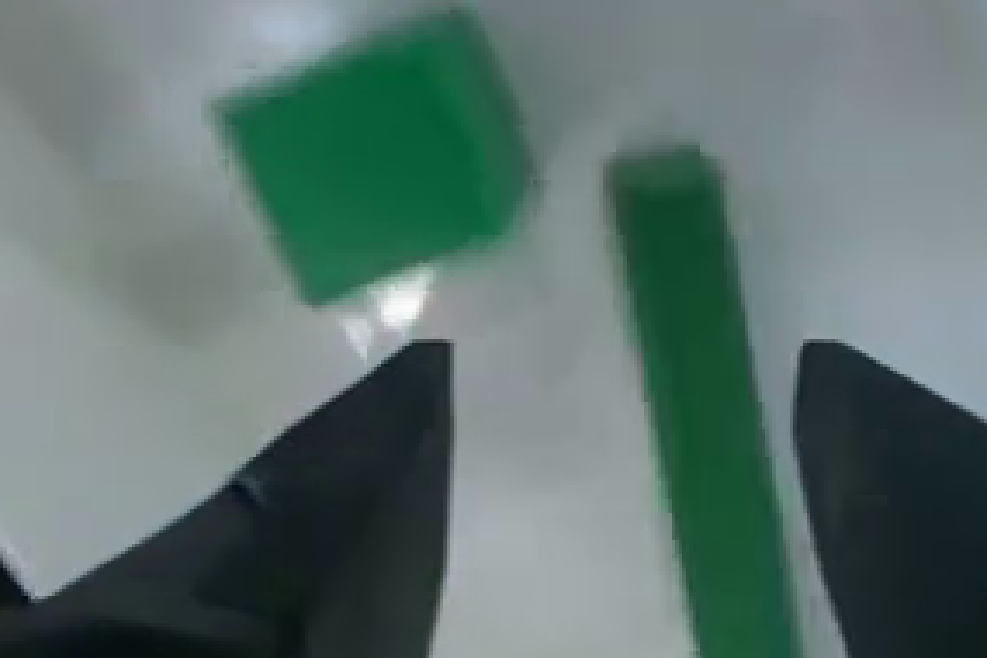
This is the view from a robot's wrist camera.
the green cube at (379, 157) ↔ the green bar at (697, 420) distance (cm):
6
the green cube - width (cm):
4
